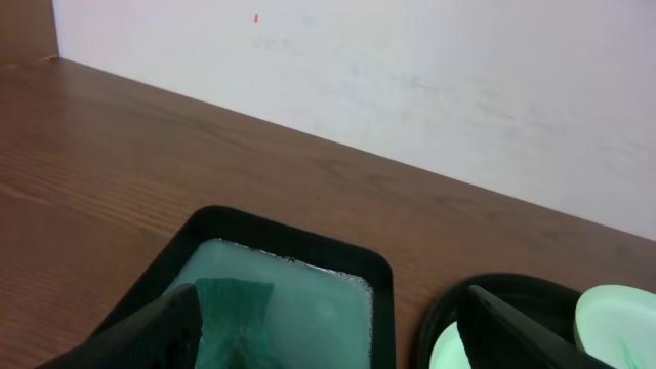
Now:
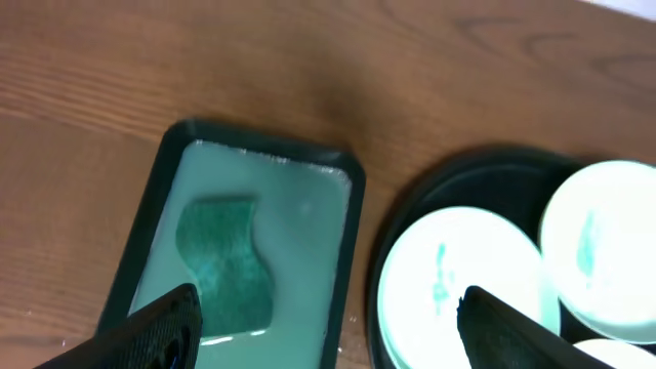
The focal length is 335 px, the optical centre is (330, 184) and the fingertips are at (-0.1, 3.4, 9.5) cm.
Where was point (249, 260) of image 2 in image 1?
[266, 348]
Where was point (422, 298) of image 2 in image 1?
out of view
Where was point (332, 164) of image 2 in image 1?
[353, 271]
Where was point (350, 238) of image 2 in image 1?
[384, 337]
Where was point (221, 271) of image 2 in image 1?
[233, 349]
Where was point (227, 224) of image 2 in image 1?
[245, 300]
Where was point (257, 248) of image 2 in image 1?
[273, 342]
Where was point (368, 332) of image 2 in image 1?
out of view
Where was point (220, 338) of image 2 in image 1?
out of view
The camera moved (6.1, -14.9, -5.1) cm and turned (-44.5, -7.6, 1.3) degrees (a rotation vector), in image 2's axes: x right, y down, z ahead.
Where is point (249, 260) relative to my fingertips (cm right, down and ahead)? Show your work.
Match in image 1: (266, 348)
Lens distortion: small
With the camera's turn undone = (266, 348) rotated by (44.5, 7.6, -1.3) degrees = (316, 73)
Parallax in y = 73 - 260 = -187 px
Pixels from centre = 73 - 184 = -111 px
Depth = (focal length * move down - pixels from centre * move ahead) / parallax = (335 * (-14.9) - (-111) * (-5.1)) / (-187) = (-4991.5 - 566.1) / (-187) = -5557.6 / (-187) = 29.7 cm
Right of the camera = (x - centre x) * depth / focal length = (249 - 330) * 29.7 / 335 = -7.2 cm
Down from the camera = (y - centre y) * depth / focal length = (260 - 184) * 29.7 / 335 = 6.7 cm
Offset = (right, down, depth) - fingertips = (-7.2, 6.7, 29.7) - (-0.1, 3.4, 9.5) = (-7.1, 3.3, 20.2) cm
Between the fingers? no
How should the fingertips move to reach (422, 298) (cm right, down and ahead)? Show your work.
Match in image 1: out of view, so can't triangulate
Depth ≈ 32.2 cm
Right of the camera ≈ 9.0 cm
Down from the camera ≈ 11.0 cm
Offset = (right, down, depth) - fingertips = (9.0, 11.0, 32.2) - (-0.1, 3.4, 9.5) = (9.1, 7.6, 22.7) cm
Between the fingers? no
